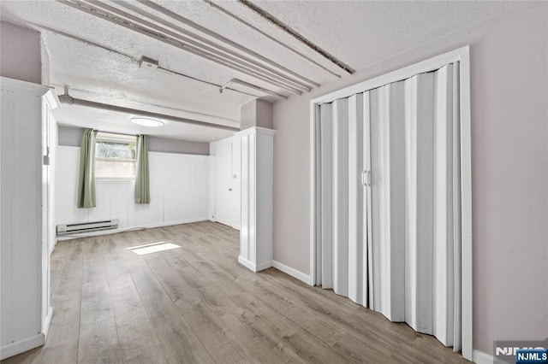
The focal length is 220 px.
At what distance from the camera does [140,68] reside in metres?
2.14

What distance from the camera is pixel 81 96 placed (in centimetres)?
289

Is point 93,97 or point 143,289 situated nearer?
point 143,289

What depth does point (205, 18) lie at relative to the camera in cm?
144

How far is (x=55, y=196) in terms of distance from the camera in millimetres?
4277

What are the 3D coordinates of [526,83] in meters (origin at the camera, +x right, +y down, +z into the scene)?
(1.58, -0.62, 1.35)

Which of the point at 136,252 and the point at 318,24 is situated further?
the point at 136,252

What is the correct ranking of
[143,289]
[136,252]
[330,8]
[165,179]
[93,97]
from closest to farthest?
[330,8] < [143,289] < [93,97] < [136,252] < [165,179]

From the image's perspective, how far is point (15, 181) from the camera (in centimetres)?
154

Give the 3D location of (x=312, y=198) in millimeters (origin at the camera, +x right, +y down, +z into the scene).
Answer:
(467, 200, 2582)

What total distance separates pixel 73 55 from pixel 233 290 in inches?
109

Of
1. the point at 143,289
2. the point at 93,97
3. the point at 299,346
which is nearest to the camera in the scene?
the point at 299,346

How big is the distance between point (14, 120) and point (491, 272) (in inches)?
137

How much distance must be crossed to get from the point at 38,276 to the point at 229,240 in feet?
9.96

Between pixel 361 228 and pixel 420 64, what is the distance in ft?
5.01

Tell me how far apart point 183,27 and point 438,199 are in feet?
7.56

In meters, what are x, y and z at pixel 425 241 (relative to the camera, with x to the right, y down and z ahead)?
(1.24, 0.49, 1.76)

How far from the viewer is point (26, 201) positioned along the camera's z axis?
158 cm

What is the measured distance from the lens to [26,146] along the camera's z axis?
1.58 metres

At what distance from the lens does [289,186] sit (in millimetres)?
2918

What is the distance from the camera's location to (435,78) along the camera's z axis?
1.71m

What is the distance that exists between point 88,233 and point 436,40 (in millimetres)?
6426

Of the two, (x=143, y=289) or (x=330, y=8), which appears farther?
(x=143, y=289)
